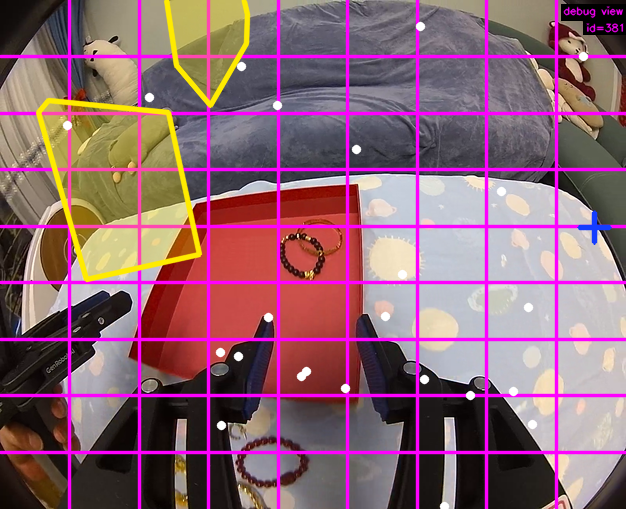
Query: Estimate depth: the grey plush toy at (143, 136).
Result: 0.809 m
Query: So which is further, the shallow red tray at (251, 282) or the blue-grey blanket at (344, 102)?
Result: the blue-grey blanket
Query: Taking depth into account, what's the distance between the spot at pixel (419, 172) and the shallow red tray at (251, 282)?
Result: 0.714 m
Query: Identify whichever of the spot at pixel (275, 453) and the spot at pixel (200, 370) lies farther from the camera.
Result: the spot at pixel (200, 370)
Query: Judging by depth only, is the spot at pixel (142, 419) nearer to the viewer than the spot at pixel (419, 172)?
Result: yes
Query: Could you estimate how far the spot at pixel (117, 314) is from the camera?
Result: 0.143 m
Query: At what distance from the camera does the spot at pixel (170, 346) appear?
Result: 0.249 m
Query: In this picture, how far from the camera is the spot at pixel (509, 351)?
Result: 0.173 m
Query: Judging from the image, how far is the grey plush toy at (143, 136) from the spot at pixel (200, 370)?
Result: 1.139 m
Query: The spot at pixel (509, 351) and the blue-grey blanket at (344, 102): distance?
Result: 0.837 m
